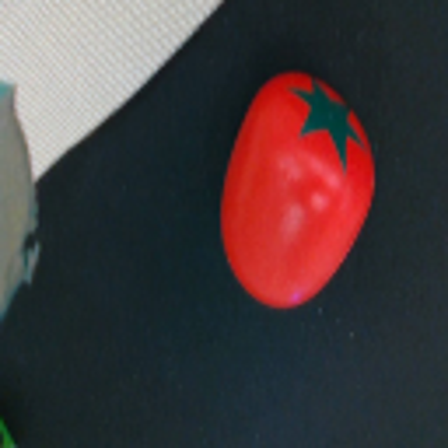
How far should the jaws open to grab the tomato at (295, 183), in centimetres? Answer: 4.7cm wide.
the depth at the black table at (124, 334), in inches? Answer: Roughly 7.5in from the viewpoint.
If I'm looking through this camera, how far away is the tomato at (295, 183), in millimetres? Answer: Close to 133mm.
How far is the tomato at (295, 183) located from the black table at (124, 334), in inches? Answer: That's roughly 3.9in.
